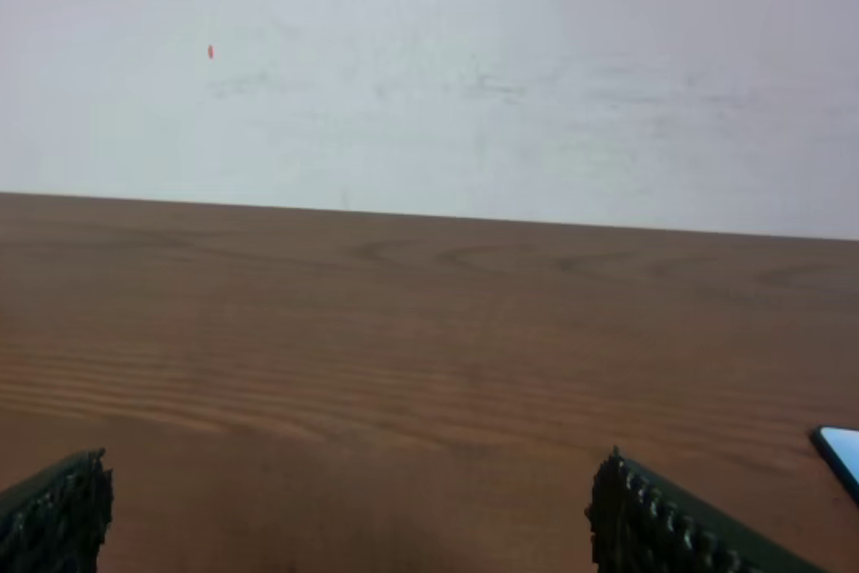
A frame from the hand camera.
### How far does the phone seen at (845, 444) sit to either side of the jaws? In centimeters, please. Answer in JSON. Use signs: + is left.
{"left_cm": -29.6}

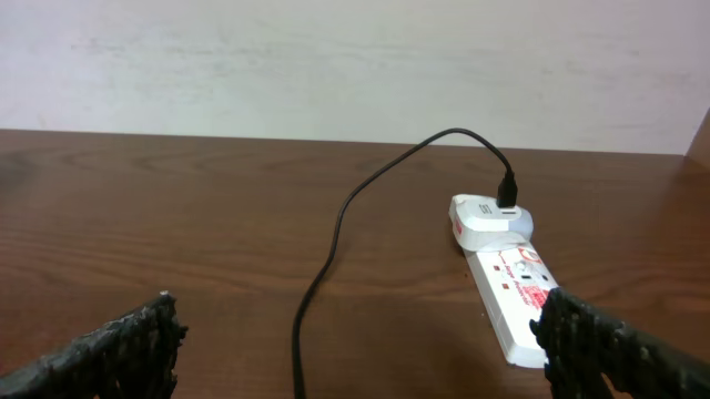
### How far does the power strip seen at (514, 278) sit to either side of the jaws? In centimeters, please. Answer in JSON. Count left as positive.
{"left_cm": -13.6}

